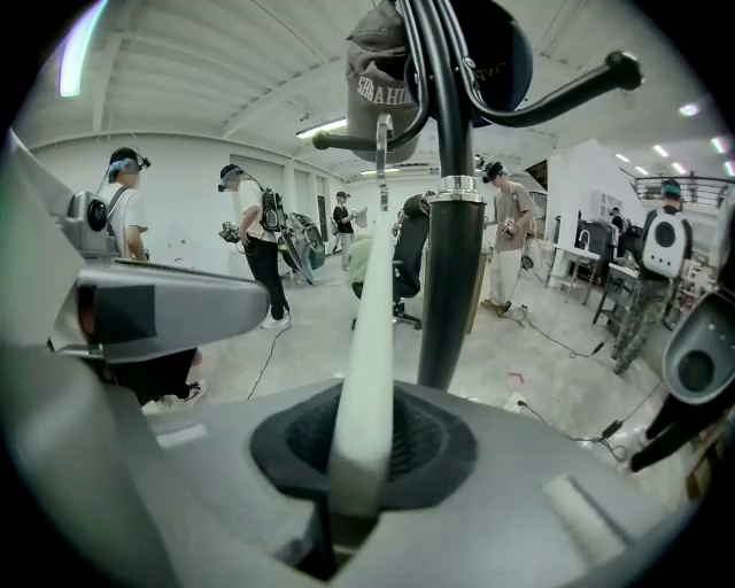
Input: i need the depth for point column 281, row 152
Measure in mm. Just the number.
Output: 2856
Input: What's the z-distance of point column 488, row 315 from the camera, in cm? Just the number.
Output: 178.9
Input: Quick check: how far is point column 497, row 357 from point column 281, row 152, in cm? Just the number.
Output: 488.1
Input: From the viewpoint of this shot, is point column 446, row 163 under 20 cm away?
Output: Yes
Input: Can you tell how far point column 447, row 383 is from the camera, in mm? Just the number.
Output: 213
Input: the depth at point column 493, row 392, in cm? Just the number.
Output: 91.3
